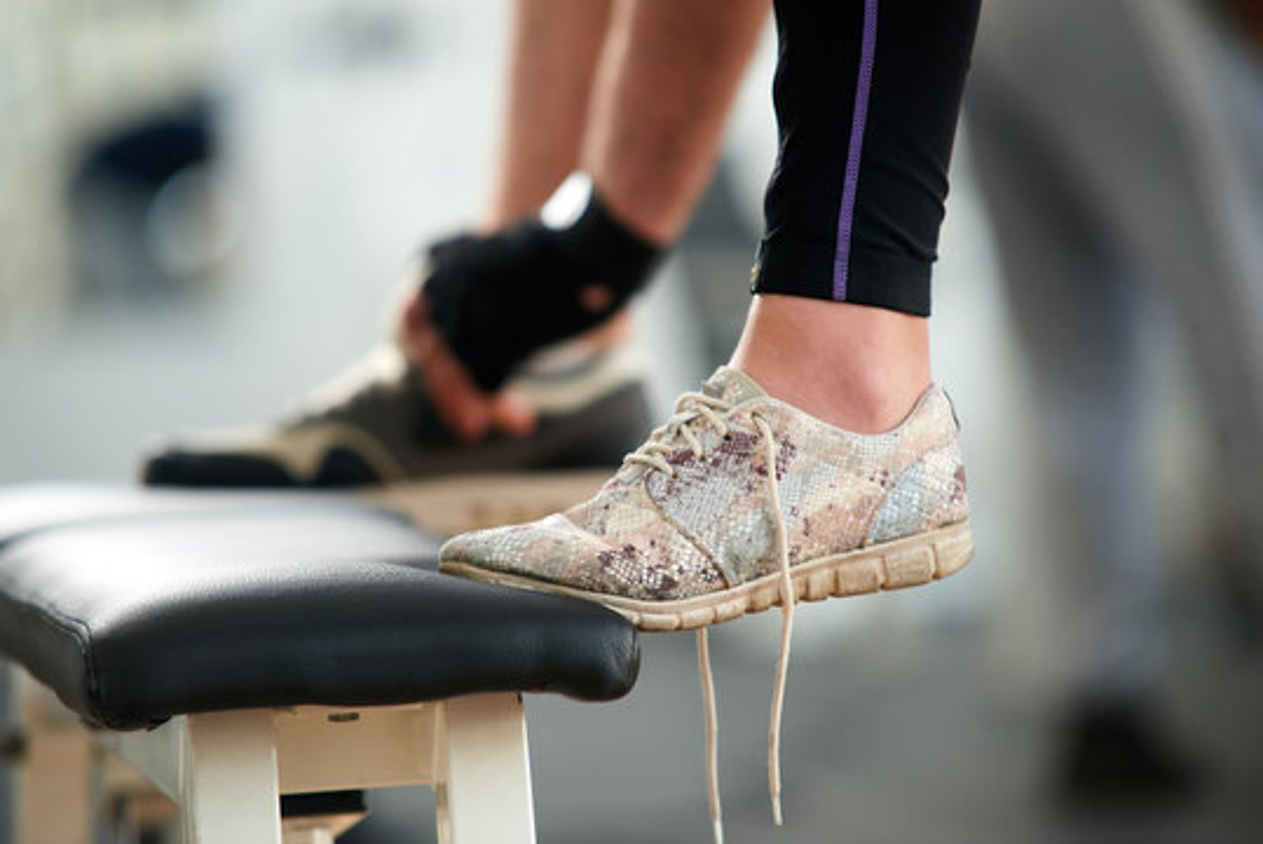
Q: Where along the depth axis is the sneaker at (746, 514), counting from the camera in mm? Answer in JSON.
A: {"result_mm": 1014}
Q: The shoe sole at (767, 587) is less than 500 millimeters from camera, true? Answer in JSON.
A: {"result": false}
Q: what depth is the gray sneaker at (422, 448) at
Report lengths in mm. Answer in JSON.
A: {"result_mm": 1578}
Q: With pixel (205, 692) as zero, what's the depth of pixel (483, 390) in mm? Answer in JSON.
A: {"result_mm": 638}
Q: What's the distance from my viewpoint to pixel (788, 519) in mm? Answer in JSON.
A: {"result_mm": 1018}
